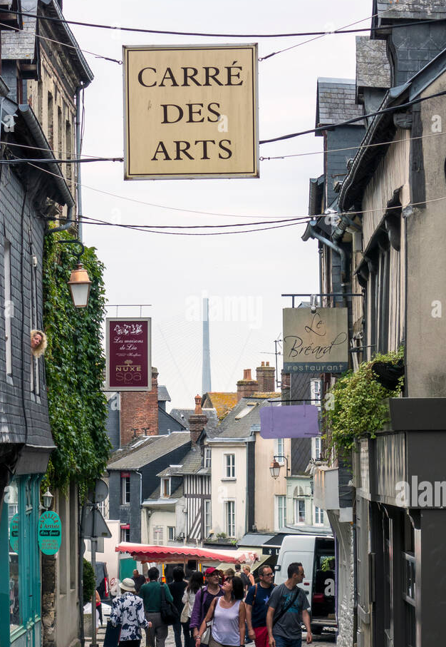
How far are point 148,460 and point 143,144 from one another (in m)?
61.2

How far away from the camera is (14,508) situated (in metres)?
19.0

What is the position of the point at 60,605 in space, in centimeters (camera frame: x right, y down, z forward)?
(-282, 488, 2281)

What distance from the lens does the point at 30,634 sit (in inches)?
787

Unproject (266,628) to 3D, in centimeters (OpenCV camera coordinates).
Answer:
(60, 426, 1841)

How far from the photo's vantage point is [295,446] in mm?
54773

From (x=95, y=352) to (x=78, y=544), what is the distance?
3950 mm

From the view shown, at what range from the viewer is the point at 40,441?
2057 centimetres

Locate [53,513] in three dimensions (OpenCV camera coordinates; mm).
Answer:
(-2570, 2866, 19913)

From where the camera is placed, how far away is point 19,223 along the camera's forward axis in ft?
63.5

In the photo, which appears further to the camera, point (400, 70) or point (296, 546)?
point (296, 546)

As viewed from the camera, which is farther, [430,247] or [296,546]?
[296,546]

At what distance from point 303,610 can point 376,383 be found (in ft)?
9.28

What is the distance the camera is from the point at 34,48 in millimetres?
20425

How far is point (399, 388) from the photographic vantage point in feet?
48.6

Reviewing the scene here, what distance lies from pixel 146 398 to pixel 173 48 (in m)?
68.1

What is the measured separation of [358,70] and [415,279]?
19.2ft

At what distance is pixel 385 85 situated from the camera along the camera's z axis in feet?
60.7

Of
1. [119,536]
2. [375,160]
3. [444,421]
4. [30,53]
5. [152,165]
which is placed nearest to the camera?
[152,165]

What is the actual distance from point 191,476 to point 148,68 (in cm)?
5668

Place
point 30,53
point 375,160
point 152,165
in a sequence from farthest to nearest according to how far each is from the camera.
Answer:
point 30,53
point 375,160
point 152,165

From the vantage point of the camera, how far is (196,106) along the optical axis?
11.4 metres

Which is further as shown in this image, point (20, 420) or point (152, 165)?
point (20, 420)
